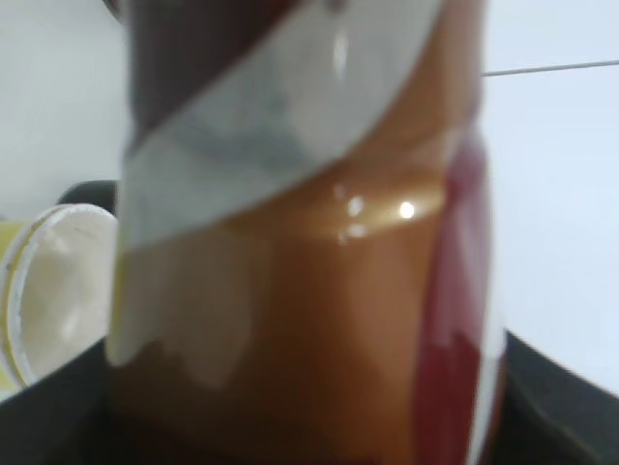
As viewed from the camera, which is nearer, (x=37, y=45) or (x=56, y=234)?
(x=56, y=234)

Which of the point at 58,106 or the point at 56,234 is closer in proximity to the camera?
the point at 56,234

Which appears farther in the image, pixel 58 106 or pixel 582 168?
pixel 582 168

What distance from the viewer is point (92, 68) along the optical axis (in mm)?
294

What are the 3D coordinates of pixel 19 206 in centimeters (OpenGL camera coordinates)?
(-13.6, 0.4, -22.3)

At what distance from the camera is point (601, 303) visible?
1.357 ft

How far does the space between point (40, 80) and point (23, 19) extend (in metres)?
0.03

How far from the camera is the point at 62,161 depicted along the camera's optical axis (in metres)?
0.26

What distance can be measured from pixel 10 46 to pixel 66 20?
52mm

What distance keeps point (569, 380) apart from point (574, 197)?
41.5 centimetres

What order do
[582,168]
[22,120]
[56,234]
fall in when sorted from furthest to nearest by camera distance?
[582,168] > [22,120] > [56,234]

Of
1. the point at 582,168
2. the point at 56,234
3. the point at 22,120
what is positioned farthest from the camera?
the point at 582,168

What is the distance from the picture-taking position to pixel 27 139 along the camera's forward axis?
238mm

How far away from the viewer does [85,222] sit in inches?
6.32

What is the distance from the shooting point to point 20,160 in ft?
0.76

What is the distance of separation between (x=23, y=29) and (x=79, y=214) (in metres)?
0.15

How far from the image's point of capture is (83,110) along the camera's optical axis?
28.0cm

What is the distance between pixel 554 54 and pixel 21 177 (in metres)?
0.45

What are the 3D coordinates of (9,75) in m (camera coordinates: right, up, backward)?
(-0.148, 0.069, -0.235)

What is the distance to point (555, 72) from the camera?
1.470 feet

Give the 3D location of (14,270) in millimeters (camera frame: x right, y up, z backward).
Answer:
(-78, -15, -125)

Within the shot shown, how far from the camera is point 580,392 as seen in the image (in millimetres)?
70

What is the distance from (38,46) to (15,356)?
0.20 metres
